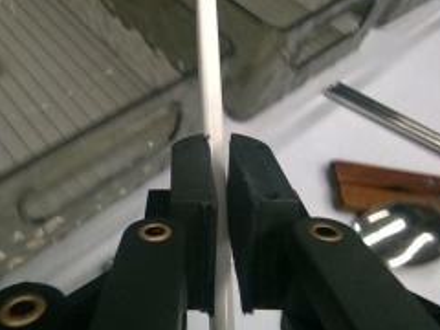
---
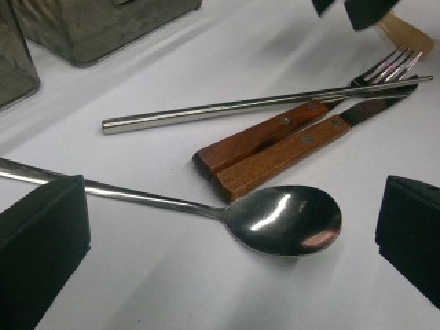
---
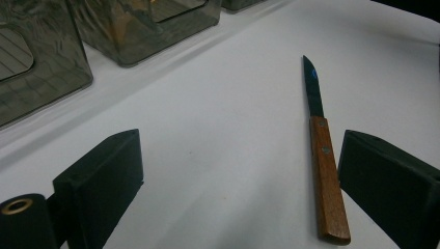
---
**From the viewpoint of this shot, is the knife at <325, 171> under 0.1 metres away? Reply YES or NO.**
NO

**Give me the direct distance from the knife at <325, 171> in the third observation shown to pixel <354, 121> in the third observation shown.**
0.081 metres

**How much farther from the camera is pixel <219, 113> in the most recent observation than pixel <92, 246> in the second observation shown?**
0.061 metres

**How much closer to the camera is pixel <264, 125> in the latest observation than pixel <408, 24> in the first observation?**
0.191 metres

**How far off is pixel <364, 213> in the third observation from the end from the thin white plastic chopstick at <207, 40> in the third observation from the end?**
0.154 metres

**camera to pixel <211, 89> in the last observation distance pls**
0.205 metres

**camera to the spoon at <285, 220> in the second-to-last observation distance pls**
0.132 metres

